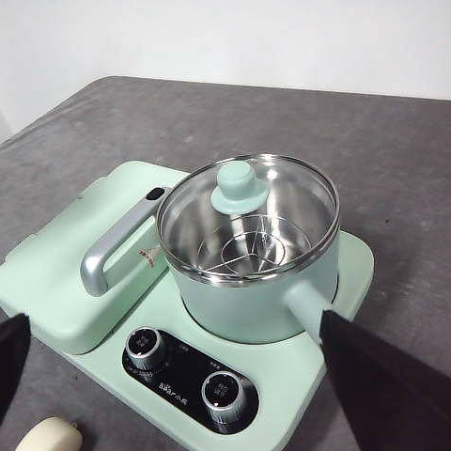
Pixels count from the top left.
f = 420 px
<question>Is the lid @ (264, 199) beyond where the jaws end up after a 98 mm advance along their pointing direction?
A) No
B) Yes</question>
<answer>B</answer>
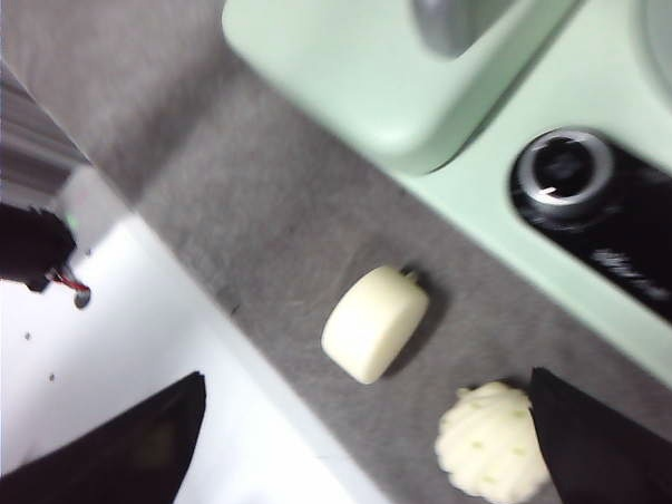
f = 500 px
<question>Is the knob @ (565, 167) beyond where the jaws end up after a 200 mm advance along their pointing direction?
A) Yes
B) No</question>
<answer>B</answer>
